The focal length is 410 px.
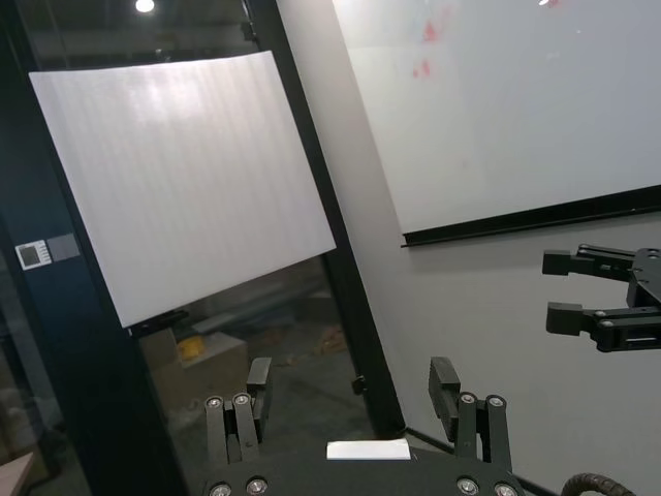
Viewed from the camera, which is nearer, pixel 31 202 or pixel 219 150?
pixel 31 202

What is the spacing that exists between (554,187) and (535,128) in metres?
0.163

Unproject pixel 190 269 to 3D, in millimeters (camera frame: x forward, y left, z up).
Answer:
(1636, 546, -69)

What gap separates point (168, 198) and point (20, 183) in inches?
19.18

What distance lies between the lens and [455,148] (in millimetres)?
1291

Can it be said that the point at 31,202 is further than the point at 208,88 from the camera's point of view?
No

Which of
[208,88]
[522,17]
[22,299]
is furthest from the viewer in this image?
[208,88]

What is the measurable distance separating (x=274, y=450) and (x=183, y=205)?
3.704 feet

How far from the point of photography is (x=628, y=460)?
1.124 meters

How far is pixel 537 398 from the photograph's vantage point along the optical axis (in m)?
1.324

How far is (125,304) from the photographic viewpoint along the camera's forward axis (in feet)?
4.966

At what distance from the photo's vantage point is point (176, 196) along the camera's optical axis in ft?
5.331

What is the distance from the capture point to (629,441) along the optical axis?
1106 mm

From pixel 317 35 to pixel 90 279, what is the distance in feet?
4.397

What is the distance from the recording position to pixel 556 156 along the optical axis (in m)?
1.036

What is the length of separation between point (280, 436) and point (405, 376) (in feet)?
2.092

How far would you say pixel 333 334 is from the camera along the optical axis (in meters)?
1.962

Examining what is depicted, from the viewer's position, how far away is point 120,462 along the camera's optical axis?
4.821 ft

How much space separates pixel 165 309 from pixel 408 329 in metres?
1.024

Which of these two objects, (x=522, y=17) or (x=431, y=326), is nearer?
(x=522, y=17)

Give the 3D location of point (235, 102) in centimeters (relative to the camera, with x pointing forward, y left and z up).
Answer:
(176.4, 39.2, 65.2)

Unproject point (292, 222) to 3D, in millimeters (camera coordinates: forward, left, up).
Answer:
(1861, 151, 135)

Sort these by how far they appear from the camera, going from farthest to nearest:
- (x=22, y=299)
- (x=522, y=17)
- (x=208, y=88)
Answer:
(x=208, y=88) → (x=22, y=299) → (x=522, y=17)
